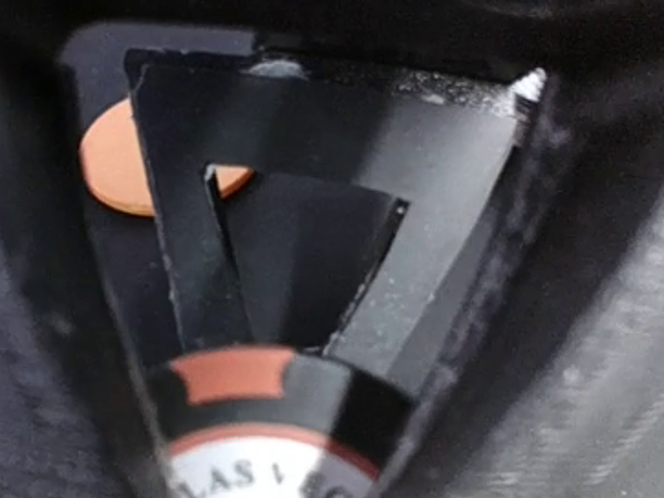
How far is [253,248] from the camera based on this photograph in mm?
139

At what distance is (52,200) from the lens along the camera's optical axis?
0.099 ft

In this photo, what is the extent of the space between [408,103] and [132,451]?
2.47 inches

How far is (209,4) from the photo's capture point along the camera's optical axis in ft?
0.108

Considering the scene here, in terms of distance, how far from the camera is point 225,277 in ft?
0.338

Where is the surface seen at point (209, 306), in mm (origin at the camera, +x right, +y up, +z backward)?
(-21, -10, -103)

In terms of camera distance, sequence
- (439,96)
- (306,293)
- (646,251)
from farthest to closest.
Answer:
(306,293)
(439,96)
(646,251)

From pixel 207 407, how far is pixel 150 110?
0.059 metres

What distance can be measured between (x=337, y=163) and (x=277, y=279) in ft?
0.167

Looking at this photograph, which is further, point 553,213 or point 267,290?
point 267,290

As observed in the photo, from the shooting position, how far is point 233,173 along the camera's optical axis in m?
0.150

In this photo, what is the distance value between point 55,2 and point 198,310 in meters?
0.077

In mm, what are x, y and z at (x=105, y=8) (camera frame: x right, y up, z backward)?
(-13, 14, -33)

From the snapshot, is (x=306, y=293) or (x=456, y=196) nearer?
(x=456, y=196)

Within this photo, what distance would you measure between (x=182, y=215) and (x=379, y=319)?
0.119ft

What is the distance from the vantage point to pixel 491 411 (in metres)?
0.034

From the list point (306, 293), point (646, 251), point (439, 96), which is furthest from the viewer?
point (306, 293)

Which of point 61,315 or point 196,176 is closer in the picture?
point 61,315

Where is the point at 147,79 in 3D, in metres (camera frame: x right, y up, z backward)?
(-0.028, 0.026, -0.090)

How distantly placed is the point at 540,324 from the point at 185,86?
7.2 cm

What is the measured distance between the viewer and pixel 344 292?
13.1 cm

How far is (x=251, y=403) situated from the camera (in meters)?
0.048

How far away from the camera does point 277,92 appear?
87 millimetres
